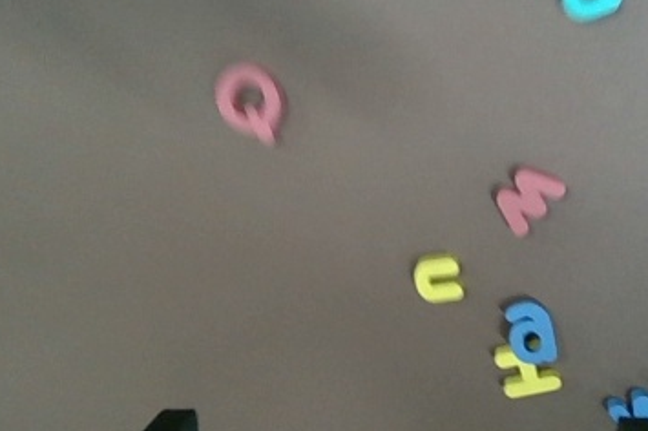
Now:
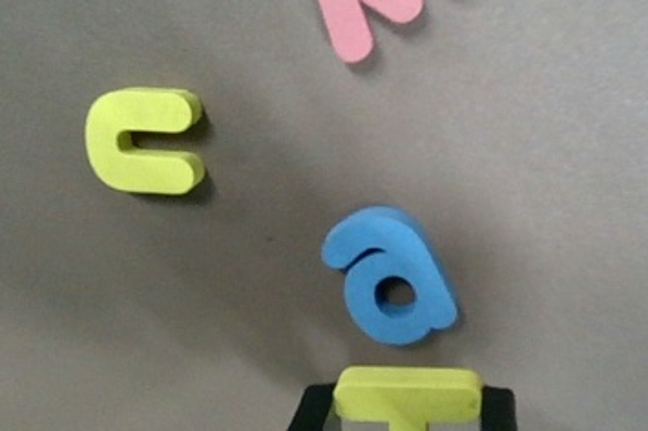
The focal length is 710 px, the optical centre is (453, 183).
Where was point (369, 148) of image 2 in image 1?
[533, 264]
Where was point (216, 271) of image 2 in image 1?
[475, 325]
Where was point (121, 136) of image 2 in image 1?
[430, 279]
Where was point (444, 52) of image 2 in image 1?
[558, 220]
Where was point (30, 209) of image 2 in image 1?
[392, 312]
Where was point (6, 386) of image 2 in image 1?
[390, 387]
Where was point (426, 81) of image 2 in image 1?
[553, 233]
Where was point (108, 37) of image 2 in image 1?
[416, 240]
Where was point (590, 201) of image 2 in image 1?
[635, 269]
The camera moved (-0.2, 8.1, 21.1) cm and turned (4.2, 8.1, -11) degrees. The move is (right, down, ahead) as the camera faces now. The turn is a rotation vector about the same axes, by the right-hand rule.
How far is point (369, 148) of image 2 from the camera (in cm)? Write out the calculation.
Match in image 1: (533, 264)
Lens distortion: small
With the camera's turn undone = (533, 264) rotated by (-4.2, -8.1, 11) degrees = (411, 321)
Disparity in y = 321 - 148 = 173 px
Pixels from centre = 321 - 183 = 138 px
Depth = (focal length * move down - pixels from centre * move ahead) / disparity = (710 * 8.1 - 138 * 21.1) / 173 = (5751 - 2911.8) / 173 = 2839.2 / 173 = 16.4 cm
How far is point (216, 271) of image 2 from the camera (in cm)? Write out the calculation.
Match in image 1: (475, 325)
Lens distortion: small
With the camera's turn undone = (475, 325) rotated by (-4.2, -8.1, 11) degrees = (341, 373)
Disparity in x = 341 - 216 = 125 px
Pixels from centre = 341 - 453 = -112 px
Depth = (focal length * move right - pixels from centre * move ahead) / disparity = (710 * (-0.2) - (-112) * 21.1) / 125 = (-142 - (-2363.2)) / 125 = 2221.2 / 125 = 17.8 cm
